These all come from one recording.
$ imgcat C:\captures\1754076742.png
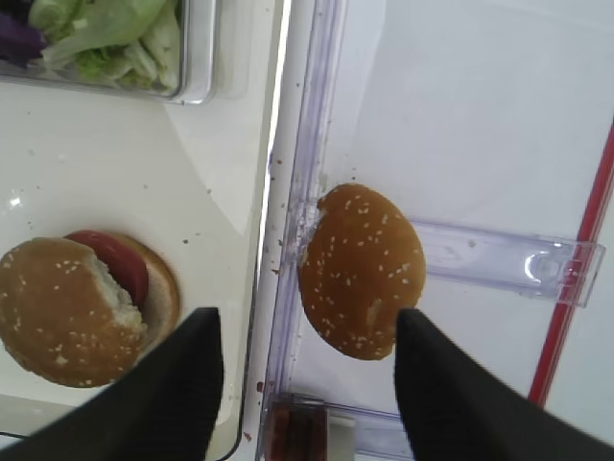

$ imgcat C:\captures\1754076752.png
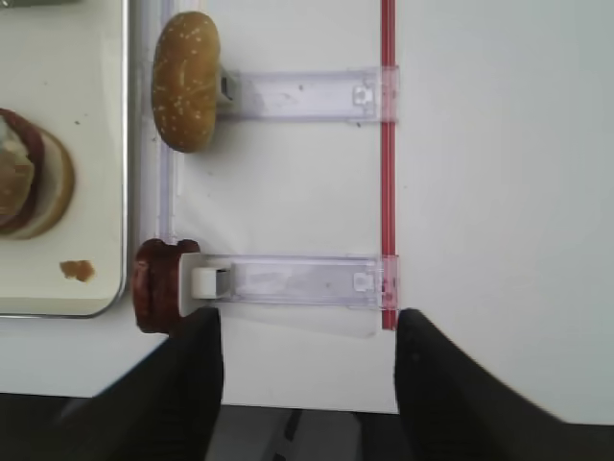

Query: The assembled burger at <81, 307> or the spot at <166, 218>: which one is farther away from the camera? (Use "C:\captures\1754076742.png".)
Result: It's the spot at <166, 218>.
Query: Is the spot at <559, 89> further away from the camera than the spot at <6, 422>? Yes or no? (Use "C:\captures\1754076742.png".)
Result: No.
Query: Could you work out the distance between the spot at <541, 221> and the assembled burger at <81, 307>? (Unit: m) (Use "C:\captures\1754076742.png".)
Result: I'd say 0.25 metres.
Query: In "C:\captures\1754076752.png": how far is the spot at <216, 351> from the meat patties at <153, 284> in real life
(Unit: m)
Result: Somewhere around 0.19 metres.
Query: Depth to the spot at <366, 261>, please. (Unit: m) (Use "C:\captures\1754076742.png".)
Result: Depth: 0.21 metres.
